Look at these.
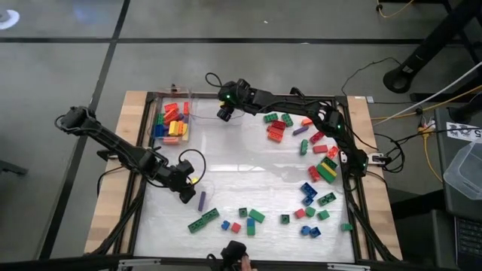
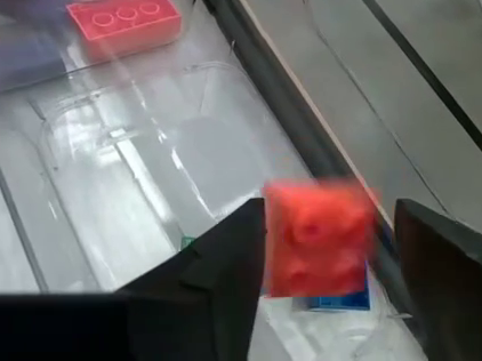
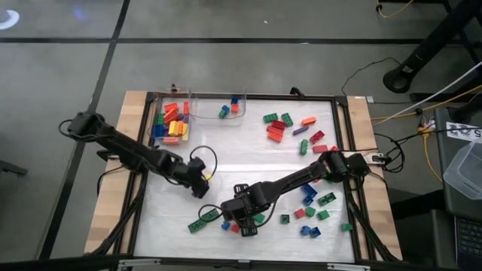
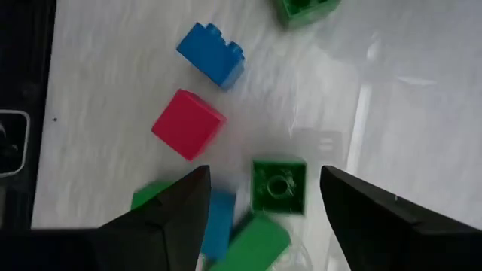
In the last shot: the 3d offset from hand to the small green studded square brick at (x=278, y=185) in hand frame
right by 0.4 in; down by 0.8 in; forward by 1.1 in
